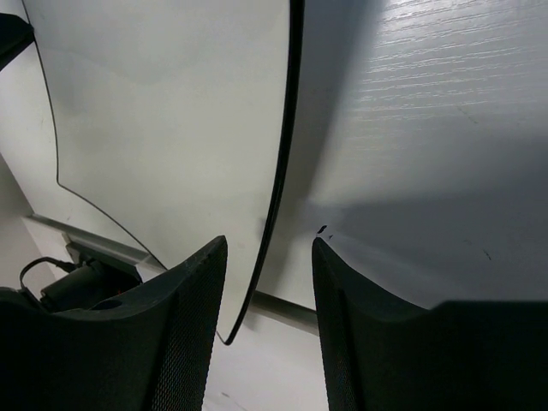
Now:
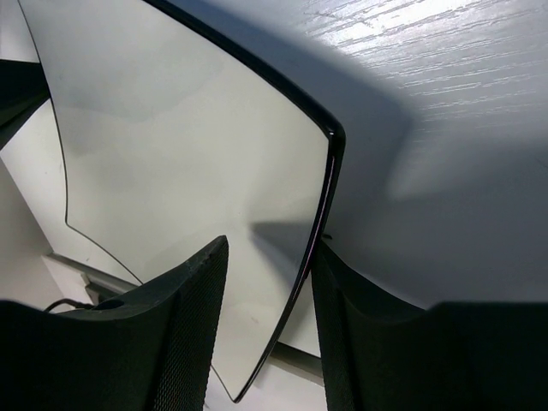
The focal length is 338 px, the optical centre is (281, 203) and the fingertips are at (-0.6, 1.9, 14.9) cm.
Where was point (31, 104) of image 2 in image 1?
[13, 47]
